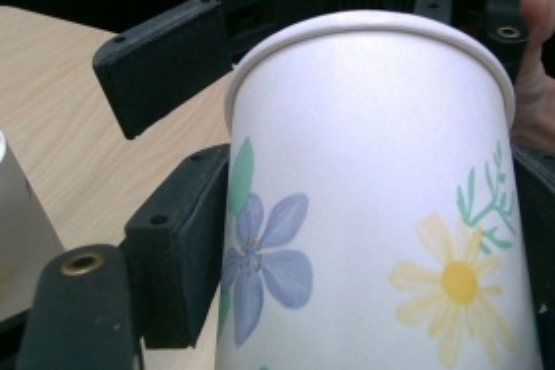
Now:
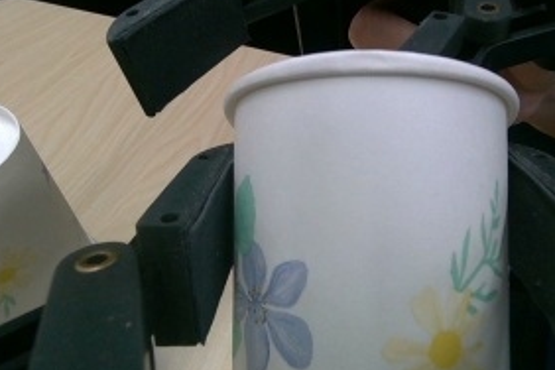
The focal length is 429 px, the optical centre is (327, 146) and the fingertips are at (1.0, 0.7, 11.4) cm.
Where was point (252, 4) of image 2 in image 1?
[238, 36]
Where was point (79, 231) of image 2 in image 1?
[58, 245]
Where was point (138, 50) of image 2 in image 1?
[123, 75]
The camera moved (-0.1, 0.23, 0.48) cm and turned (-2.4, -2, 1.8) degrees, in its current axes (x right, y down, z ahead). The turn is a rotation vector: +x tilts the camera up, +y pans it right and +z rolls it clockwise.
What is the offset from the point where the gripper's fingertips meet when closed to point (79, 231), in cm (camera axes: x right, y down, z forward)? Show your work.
Match in image 1: (58, 245)
Lens distortion: small
With the camera's turn undone = (58, 245) rotated by (2.4, 2, -1.8) degrees = (84, 232)
Disparity in x = 84 - 79 = 5 px, too small to triangulate
Estimated depth ≈ 17.7 cm
Right of the camera = (x - centre x) · depth / focal length = (79 - 327) · 17.7 / 429 = -10.2 cm
Down from the camera = (y - centre y) · depth / focal length = (231 - 146) · 17.7 / 429 = 3.5 cm
Offset = (right, down, depth) - fingertips = (-10.2, 3.5, 17.7) - (1.0, 0.7, 11.4) = (-11.2, 2.8, 6.3) cm
If I closed now, would that point be between the fingertips? no
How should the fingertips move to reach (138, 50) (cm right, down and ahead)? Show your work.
Match in image 1: (123, 75)
Lens distortion: small
With the camera's turn undone = (123, 75) rotated by (2.4, 2, -1.8) degrees = (137, 64)
Disparity in y = 64 - 50 = 14 px
Pixels from centre = 64 - 146 = -82 px
Depth = (focal length · move down - pixels from centre · move ahead) / disparity = (429 · 0.23 - (-82) · 0.48) / 14 = (98.67 - (-39.36)) / 14 = 138.03 / 14 = 9.9 cm
Right of the camera = (x - centre x) · depth / focal length = (138 - 327) · 9.9 / 429 = -4.4 cm
Down from the camera = (y - centre y) · depth / focal length = (50 - 146) · 9.9 / 429 = -2.2 cm
Offset = (right, down, depth) - fingertips = (-4.4, -2.2, 9.9) - (1.0, 0.7, 11.4) = (-5.4, -2.9, -1.5) cm
If I closed now, would that point be between the fingertips? no
